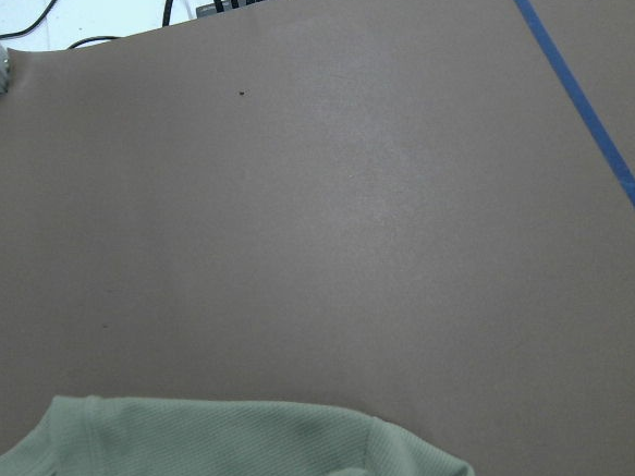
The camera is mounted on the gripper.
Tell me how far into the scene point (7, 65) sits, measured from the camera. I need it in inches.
Roughly 13.9 inches
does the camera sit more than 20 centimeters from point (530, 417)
Yes
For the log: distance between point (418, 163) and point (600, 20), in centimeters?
Roughly 18.1 centimeters
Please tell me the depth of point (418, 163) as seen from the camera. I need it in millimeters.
Roughly 322 millimeters
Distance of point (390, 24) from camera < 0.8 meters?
Yes
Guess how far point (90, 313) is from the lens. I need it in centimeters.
Roughly 29.0 centimeters
